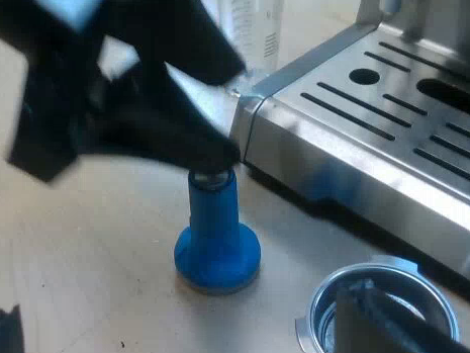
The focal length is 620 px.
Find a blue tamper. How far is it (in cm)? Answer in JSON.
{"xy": [215, 250], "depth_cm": 33.6}
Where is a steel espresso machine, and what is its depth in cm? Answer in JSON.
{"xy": [366, 124], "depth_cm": 35.6}
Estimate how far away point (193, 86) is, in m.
0.50
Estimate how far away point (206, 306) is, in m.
0.34
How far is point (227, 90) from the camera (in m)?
0.48
